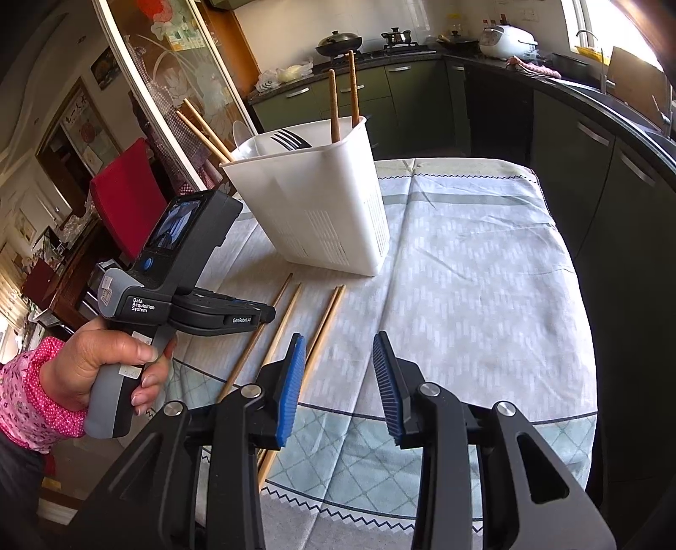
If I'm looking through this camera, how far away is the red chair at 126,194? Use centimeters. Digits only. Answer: 77.6
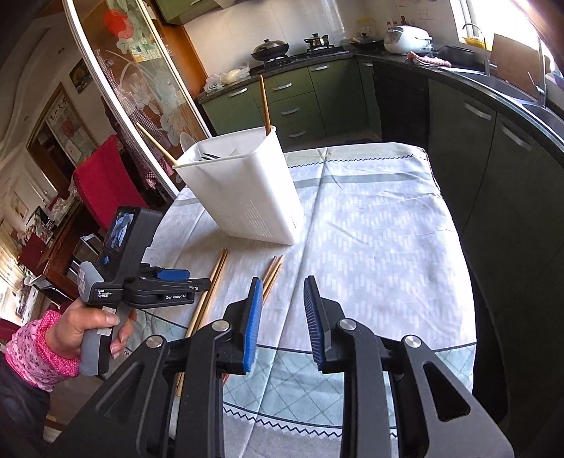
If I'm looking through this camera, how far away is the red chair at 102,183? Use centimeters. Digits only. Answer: 80.9
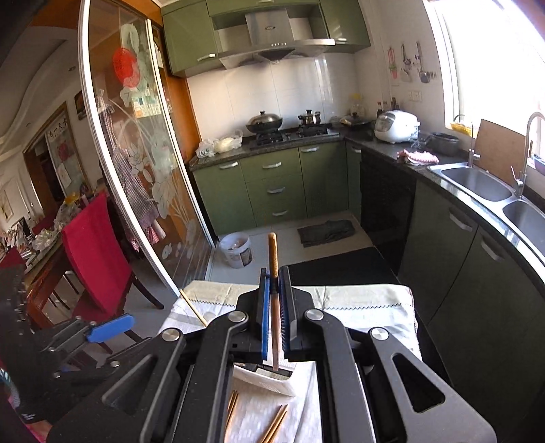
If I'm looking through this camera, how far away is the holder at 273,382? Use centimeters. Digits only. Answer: 21.2
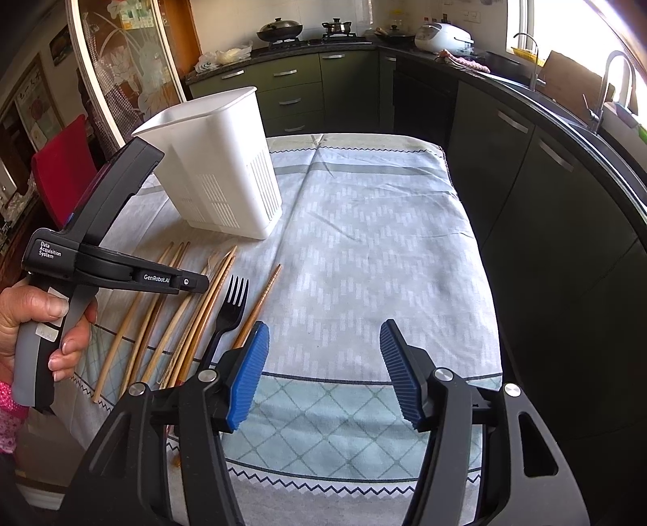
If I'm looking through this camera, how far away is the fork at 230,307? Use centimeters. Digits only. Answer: 23.0
